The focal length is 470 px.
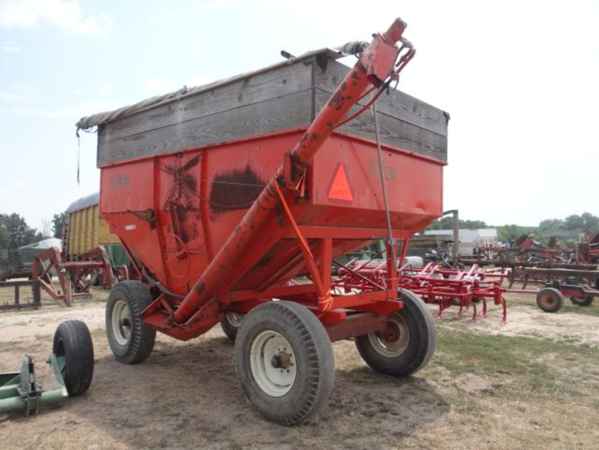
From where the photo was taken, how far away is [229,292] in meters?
4.57

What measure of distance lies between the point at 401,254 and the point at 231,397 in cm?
218

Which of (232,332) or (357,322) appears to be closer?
(357,322)

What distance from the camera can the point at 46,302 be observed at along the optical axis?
11.0 m

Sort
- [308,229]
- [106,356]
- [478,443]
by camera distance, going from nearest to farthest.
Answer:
[478,443], [308,229], [106,356]

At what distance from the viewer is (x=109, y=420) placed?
367 cm

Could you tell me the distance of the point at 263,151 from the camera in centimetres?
398

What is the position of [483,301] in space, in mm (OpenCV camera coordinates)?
(3263, 1351, 8375)

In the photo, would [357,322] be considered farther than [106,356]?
No

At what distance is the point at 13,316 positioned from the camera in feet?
28.8

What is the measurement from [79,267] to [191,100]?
30.1 ft

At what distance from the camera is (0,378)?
13.1 feet

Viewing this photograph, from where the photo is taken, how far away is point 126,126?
5.47 metres

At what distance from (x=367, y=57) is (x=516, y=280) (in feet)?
42.7

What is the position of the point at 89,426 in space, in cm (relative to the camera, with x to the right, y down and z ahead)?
(-158, 151, 356)

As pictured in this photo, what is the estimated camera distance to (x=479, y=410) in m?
3.88

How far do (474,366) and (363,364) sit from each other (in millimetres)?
1201

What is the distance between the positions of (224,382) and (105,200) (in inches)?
108

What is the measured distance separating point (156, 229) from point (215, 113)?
5.01ft

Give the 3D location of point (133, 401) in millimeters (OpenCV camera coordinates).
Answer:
(-1446, 1528, 4109)

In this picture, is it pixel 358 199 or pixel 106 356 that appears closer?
pixel 358 199

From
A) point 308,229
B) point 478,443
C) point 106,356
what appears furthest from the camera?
point 106,356

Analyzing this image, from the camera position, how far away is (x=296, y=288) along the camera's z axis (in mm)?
5039
